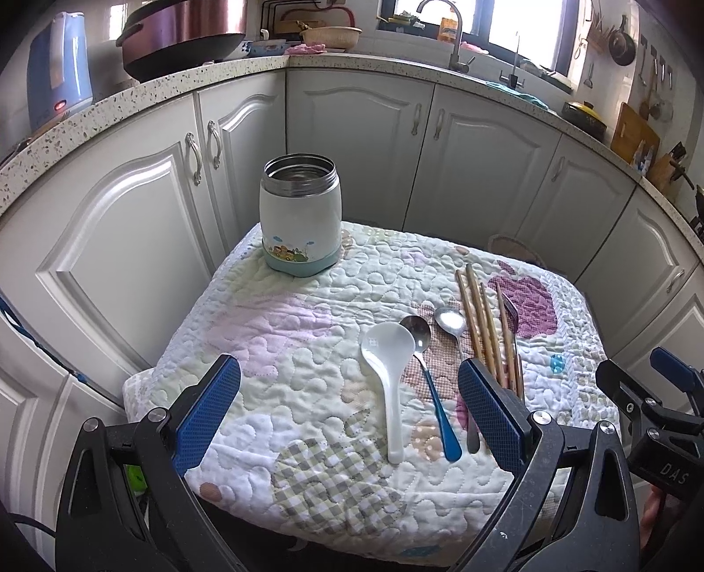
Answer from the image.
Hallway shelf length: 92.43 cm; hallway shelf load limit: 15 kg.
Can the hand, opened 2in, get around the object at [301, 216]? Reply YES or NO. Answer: NO.
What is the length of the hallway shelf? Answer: The hallway shelf is 92.43 cm long.
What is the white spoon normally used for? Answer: It is normally used for scooping or serving food such as soup or rice.
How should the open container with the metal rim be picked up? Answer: Grip it gently around the sides and keep it upright so that anything inside doesn't spill.
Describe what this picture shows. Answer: A kitchen with white cabinets and a curved-looking counter, with a quilted cloth surface in front holding utensils and an open container, and black gripper jaws with blue pads at the bottom edge.
